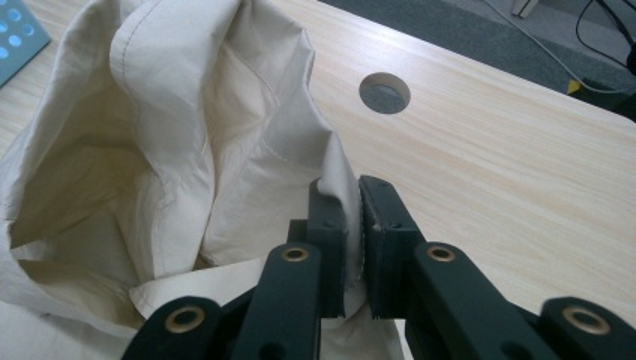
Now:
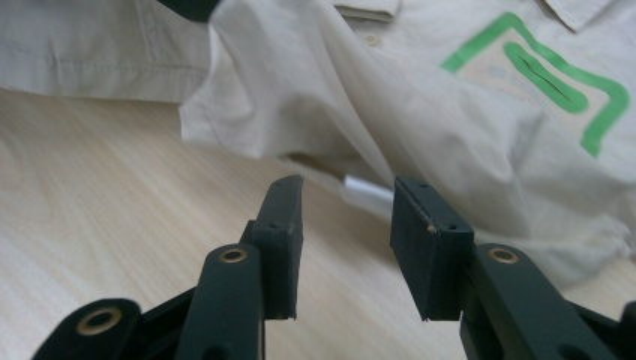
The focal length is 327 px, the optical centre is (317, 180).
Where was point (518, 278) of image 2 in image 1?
on the gripper
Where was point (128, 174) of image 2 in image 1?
out of view
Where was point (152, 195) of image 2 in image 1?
out of view
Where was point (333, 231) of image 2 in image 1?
out of view
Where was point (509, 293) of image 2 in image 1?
on the gripper
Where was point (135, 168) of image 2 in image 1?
out of view
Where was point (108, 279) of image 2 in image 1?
out of view
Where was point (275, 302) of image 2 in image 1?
on the gripper
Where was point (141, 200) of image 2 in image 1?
out of view
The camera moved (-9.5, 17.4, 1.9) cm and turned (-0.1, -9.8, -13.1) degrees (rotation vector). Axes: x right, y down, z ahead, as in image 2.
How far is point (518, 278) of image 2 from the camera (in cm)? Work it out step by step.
Same point in image 1: it moves with the camera, so can't triangulate
Estimated depth ≈ 5.9 cm
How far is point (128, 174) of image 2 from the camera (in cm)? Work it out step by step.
Same point in image 1: out of view, so can't triangulate
Estimated depth ≈ 18.3 cm
